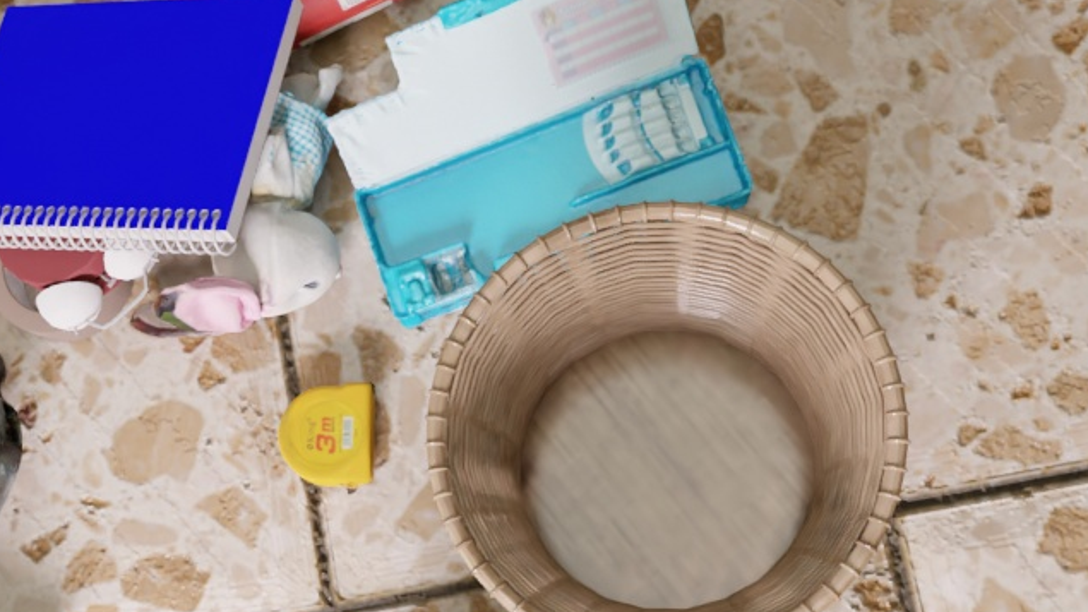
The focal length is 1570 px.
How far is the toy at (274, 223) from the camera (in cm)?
98.4
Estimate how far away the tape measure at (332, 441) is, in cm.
97.3
